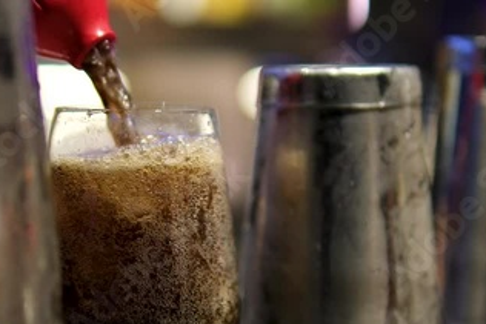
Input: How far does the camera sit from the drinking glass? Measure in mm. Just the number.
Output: 701
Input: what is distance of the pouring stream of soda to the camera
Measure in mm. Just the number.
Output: 711
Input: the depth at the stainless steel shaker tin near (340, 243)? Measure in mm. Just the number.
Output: 772
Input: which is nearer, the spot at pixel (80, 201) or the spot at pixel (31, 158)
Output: spot at pixel (31, 158)
